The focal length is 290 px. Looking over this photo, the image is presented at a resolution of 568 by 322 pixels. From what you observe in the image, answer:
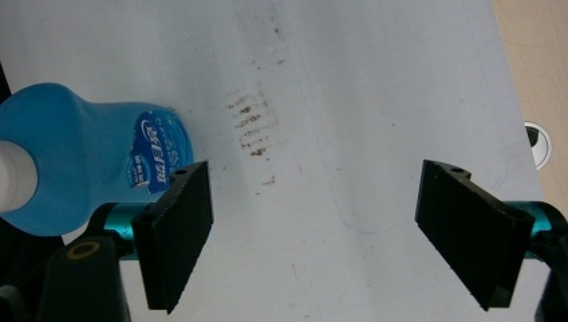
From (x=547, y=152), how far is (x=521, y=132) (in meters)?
0.051

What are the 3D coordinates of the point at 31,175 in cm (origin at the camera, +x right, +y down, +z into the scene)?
(-11.4, 0.7, 13.1)

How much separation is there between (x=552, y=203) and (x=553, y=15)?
0.197m

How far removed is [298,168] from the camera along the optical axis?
303 mm

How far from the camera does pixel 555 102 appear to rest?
0.306 meters

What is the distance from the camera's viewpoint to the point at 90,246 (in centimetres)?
6.2

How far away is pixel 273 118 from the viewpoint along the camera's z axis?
0.301 metres

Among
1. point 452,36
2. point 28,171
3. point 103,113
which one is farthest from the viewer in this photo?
point 452,36

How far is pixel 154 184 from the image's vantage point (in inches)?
8.71

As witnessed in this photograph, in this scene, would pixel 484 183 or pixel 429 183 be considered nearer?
pixel 429 183

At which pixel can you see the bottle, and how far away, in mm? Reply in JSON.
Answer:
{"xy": [81, 157], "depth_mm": 150}

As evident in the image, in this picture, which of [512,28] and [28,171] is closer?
[28,171]

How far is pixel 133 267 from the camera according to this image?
1.049 feet

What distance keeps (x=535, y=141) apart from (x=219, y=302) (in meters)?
0.382

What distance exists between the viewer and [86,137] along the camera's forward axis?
157 mm

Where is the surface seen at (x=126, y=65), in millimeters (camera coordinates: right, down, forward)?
(-166, -101, 305)

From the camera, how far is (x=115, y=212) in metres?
0.075

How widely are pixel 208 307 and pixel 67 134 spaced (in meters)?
0.245
